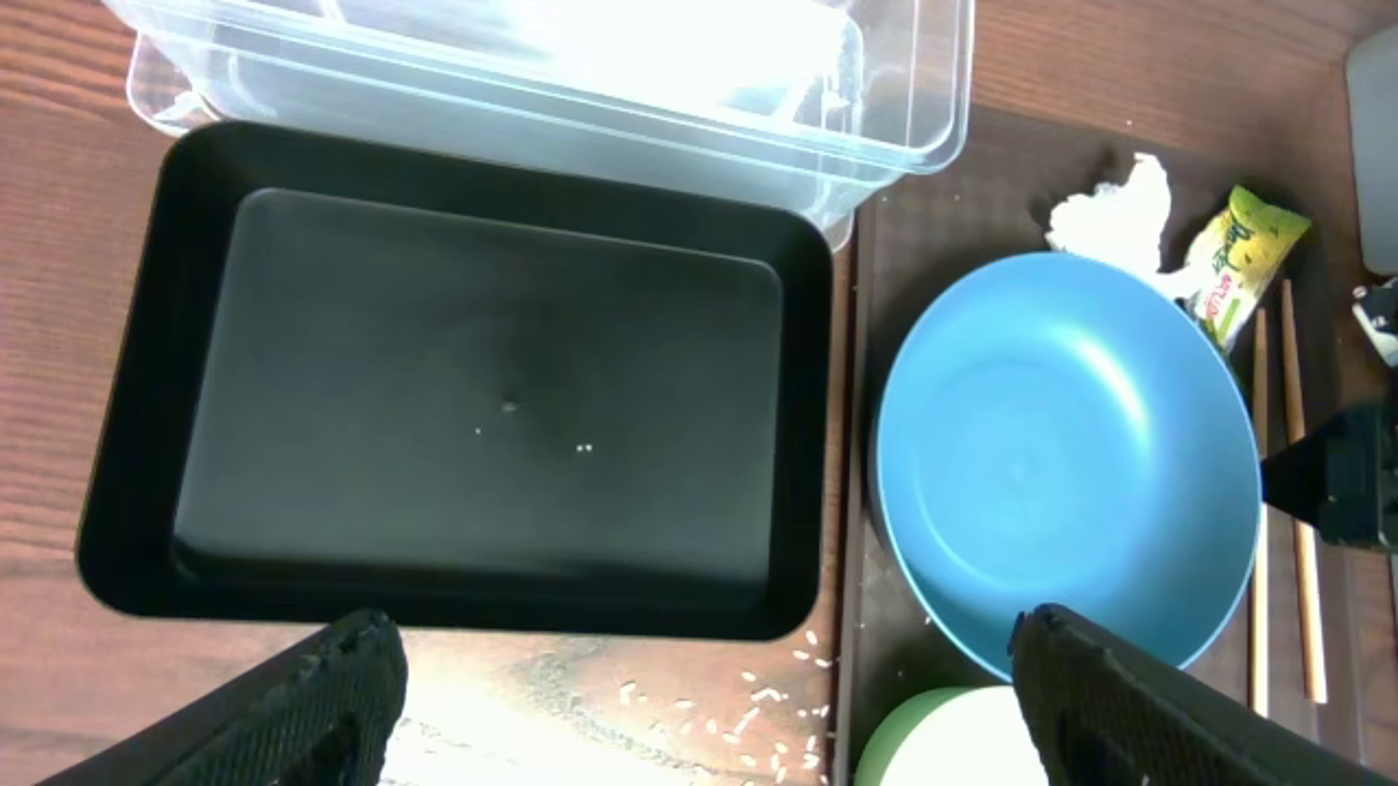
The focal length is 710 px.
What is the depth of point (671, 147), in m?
0.276
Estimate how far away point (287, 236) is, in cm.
30.4
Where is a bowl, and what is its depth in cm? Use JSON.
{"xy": [1064, 450], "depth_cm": 36.9}
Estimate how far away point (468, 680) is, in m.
0.296
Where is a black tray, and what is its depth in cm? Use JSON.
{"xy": [468, 413], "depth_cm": 31.0}
